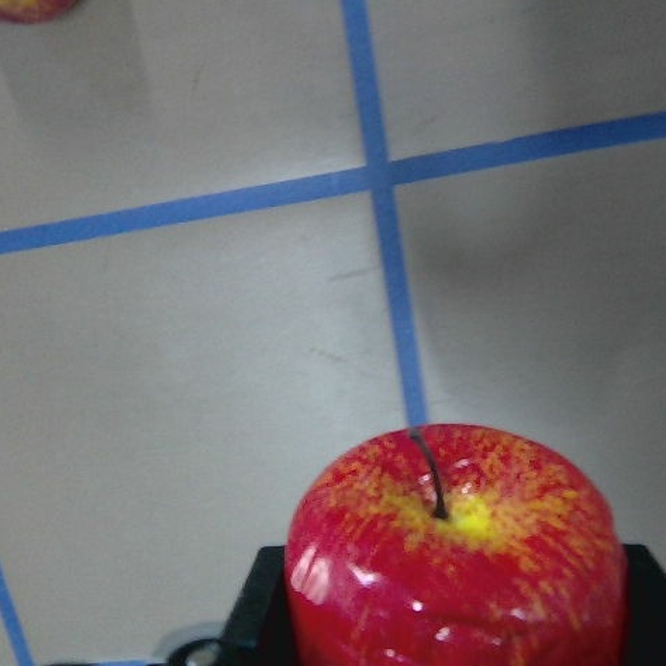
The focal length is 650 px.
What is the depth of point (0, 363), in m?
0.31
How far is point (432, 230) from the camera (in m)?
0.28
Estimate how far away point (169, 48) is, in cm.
26.6
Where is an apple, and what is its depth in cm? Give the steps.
Location: (451, 545)
Edges: (286, 544), (620, 544)
Size in the image = 620 - 286 = 334 px
True size ≈ 6.7 cm
Distance from the camera = focal length * true size / size in the image = 650 * 6.7 / 334 = 13.0 cm
